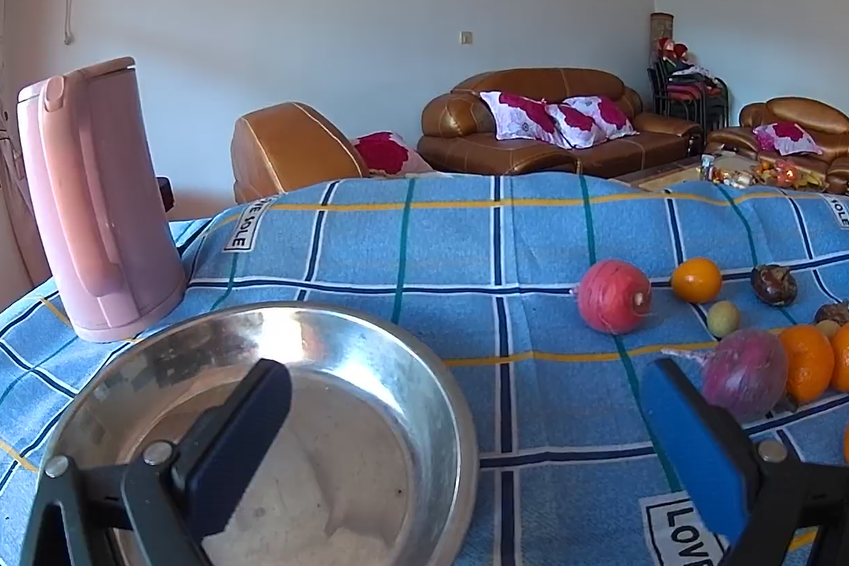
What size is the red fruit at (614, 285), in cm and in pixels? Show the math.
True size ≈ 4.8 cm
Opposite edges: (614, 259), (614, 333)
Apparent size = 333 − 259 = 74 px
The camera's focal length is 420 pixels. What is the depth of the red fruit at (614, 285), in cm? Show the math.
Distance = focal length × true size / apparent size = 420 × 4.8 / 74 = 27.2 cm
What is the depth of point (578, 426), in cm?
19.7
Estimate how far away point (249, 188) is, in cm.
150.3
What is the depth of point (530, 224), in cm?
34.5
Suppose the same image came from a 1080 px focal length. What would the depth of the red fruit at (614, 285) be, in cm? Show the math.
Distance = focal length × true size / apparent size = 1080 × 4.8 / 74 = 70.1 cm
